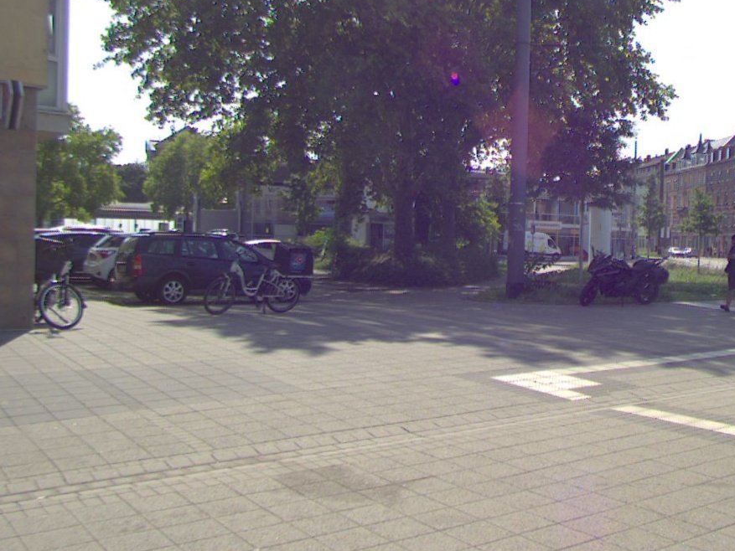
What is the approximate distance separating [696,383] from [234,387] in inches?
194

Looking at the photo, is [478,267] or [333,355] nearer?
[333,355]

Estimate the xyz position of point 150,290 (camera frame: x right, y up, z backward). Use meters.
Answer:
(-4.67, -0.29, -19.12)

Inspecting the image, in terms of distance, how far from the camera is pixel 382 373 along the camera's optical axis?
9061mm

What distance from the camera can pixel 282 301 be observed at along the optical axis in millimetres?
18165

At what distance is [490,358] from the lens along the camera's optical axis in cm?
1011

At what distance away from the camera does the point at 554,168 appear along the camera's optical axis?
21192mm

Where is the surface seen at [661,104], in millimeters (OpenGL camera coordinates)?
(12193, 6851, -33074)

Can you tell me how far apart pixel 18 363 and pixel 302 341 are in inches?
135

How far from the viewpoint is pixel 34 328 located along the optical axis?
39.7 feet

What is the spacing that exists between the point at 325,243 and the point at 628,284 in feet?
85.4

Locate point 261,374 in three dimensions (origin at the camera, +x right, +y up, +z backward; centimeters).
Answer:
(-107, -99, -890)

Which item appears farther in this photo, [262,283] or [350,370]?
[262,283]

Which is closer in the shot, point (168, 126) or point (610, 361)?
point (610, 361)

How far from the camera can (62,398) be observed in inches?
306

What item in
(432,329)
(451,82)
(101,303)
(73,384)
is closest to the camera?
(73,384)

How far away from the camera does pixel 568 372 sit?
9.26 metres

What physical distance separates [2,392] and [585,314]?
1016cm

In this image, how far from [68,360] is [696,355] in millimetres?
7590

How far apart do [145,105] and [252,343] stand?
72.7 ft

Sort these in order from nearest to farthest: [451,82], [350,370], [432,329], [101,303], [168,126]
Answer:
1. [350,370]
2. [432,329]
3. [101,303]
4. [451,82]
5. [168,126]

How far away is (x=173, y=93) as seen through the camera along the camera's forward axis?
3216 cm

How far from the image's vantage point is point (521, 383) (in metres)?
8.59
